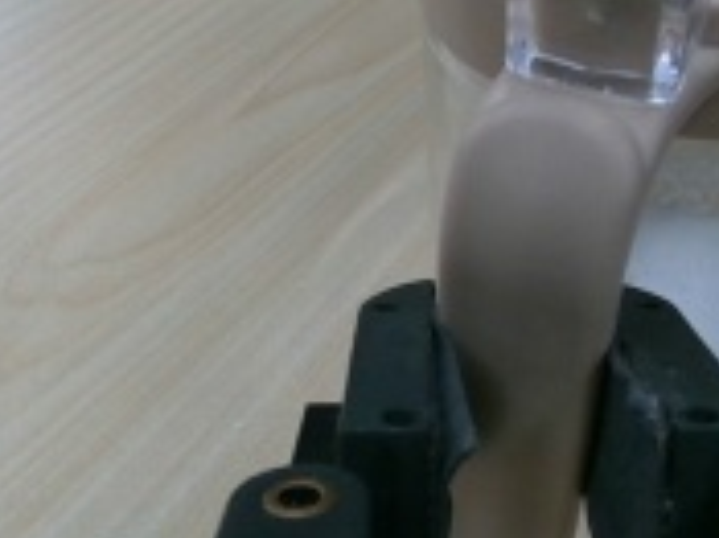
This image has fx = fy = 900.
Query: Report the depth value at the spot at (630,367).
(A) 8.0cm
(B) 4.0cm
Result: (A) 8.0cm
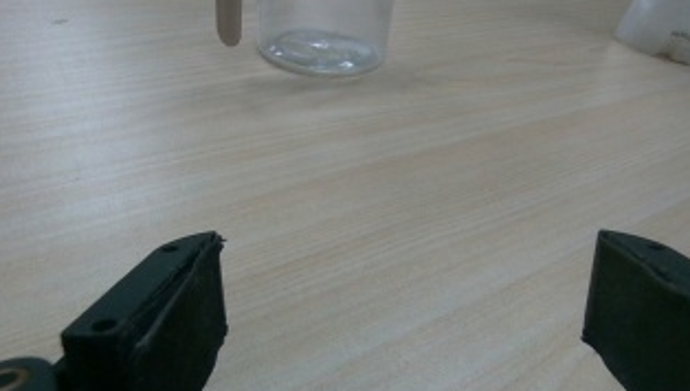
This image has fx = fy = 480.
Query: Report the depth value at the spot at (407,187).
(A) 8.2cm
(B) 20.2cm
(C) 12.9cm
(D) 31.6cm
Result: (B) 20.2cm
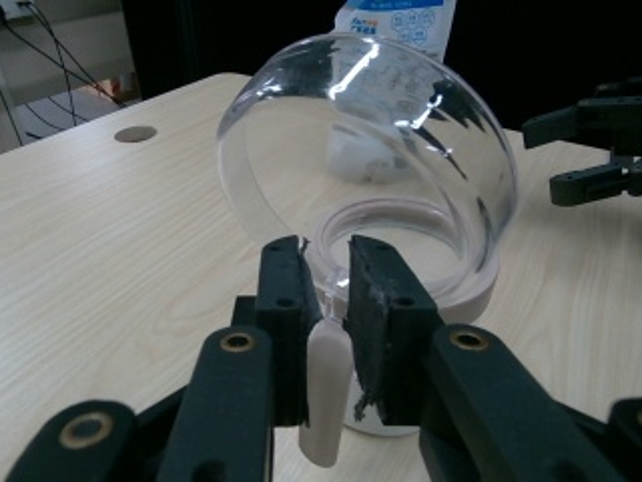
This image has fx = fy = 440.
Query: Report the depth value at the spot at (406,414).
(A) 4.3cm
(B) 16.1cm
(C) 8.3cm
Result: (C) 8.3cm
